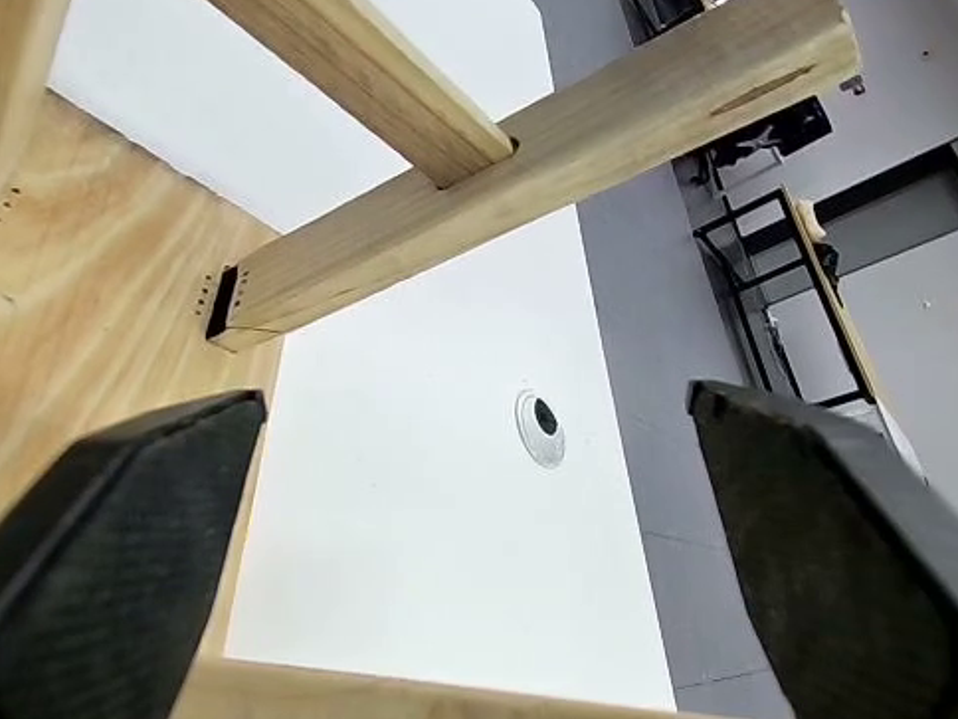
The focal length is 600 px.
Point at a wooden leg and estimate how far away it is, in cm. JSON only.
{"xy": [772, 48], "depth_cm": 13.5}
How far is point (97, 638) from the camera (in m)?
0.061
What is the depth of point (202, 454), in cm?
8.1
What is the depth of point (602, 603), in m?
0.363
